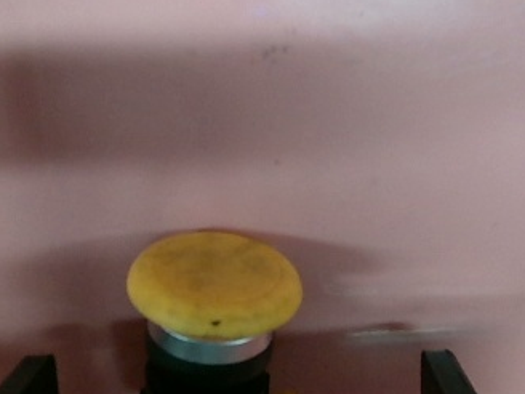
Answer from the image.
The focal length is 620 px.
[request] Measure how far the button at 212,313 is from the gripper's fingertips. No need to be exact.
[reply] approx. 3 centimeters
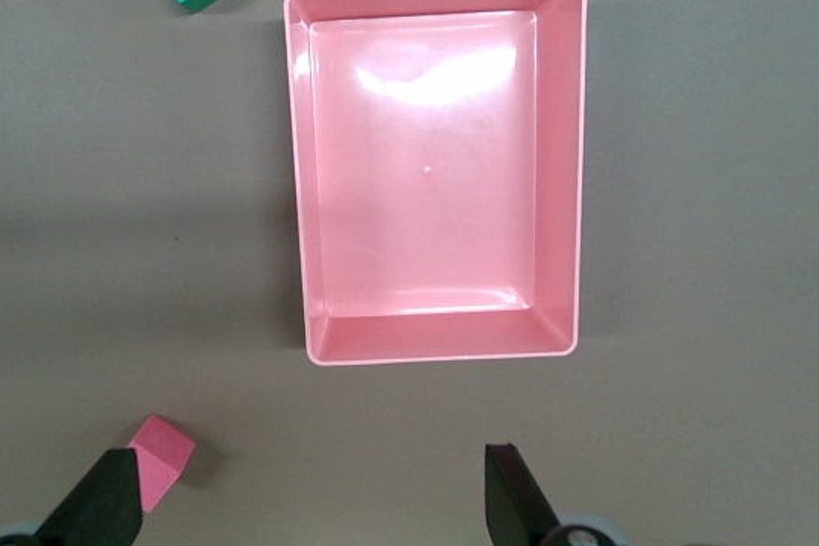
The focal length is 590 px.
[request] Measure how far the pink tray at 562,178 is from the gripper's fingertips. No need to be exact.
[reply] approx. 43 centimeters
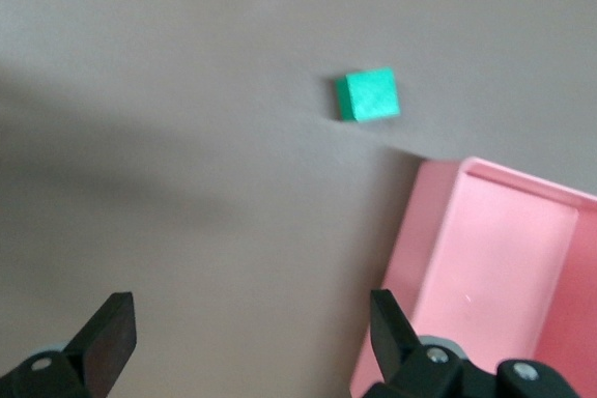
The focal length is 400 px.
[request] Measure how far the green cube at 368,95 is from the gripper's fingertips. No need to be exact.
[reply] approx. 29 centimeters
